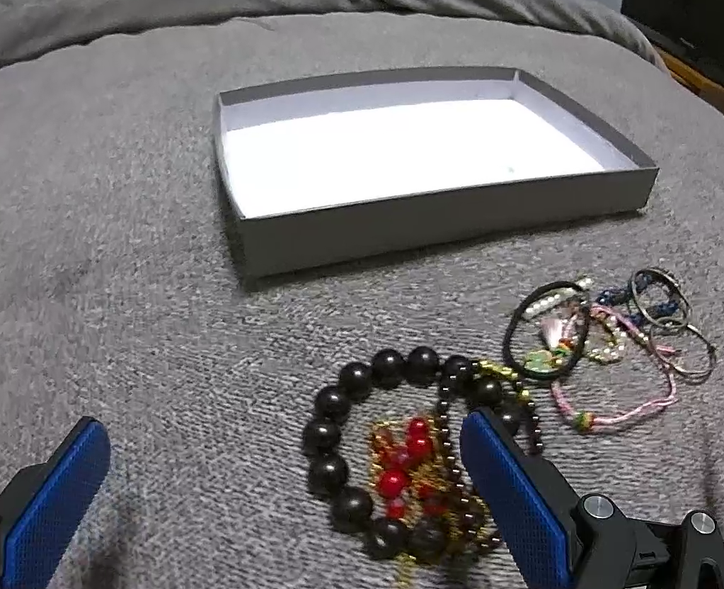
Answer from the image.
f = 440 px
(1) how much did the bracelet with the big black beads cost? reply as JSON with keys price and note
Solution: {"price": null, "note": "can't tell the price from a photo"}
(2) What depth does the camera see the grey blanket at x=39, y=254 at? Reply in plain English.
Solution: Maybe 21.6 cm.
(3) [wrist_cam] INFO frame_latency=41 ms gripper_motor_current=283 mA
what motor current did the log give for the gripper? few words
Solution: 283 mA
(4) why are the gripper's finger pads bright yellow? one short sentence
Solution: The finger pads are blue, not yellow.
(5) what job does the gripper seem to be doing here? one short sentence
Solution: It seems to be picking up beaded jewellery, probably to put it in the open box.
